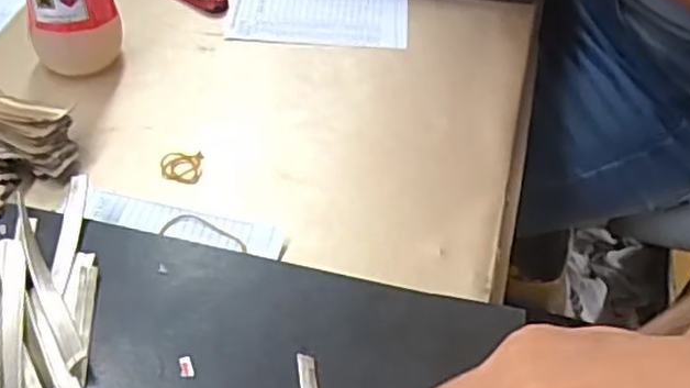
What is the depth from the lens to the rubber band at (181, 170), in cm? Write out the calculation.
Opposite edges: (159, 167), (202, 167)
Real size parallel to the image plane ≈ 2.8 cm
Apparent size = 202 − 159 = 43 px
Focal length ≈ 750 px
Depth = focal length × real size / apparent size = 750 × 2.8 / 43 = 48.8 cm
